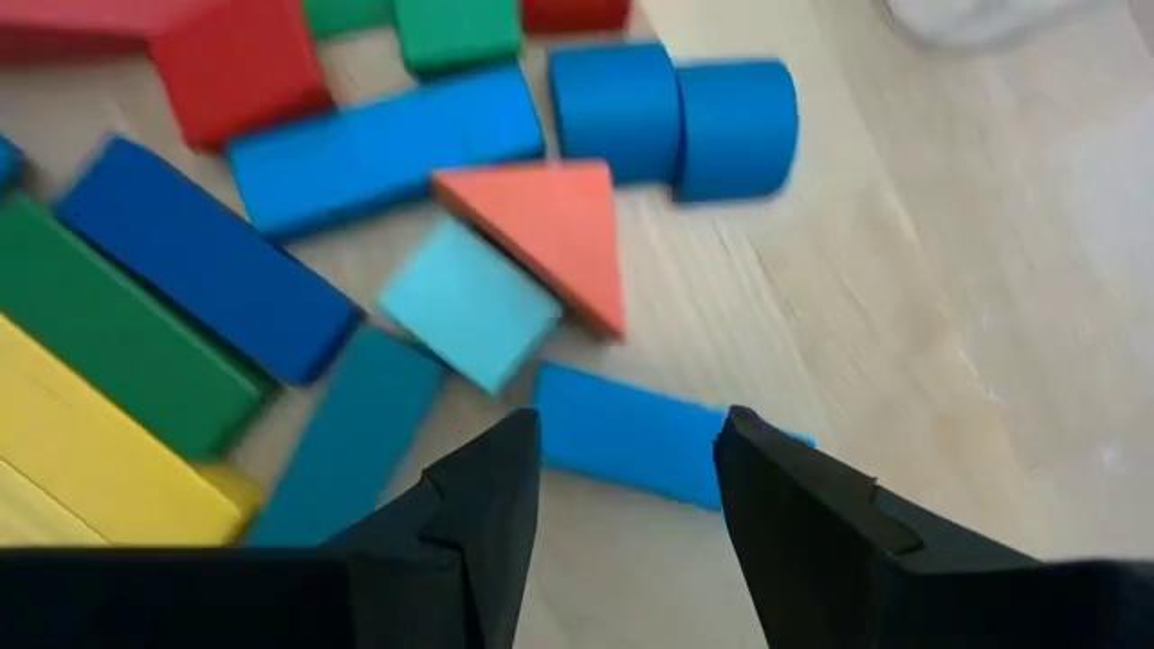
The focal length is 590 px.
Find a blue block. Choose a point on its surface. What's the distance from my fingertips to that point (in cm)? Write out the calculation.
Where the fingertips would meet: at (636, 427), depth ≈ 10.9 cm
Blue block: at (630, 435), depth ≈ 14.8 cm
Ahead = object depth - fingertip depth = 14.8 - 10.9 = 3.9 cm
Right of the fingertips ≈ 0.2 cm
Down from the fingertips ≈ 0.9 cm
Distance = √(ahead² + right² + down²) = √(3.9² + 0.2² + 0.9²) = 4.0 cm
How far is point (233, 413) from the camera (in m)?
0.142
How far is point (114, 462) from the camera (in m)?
0.139
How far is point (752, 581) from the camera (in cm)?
8.9
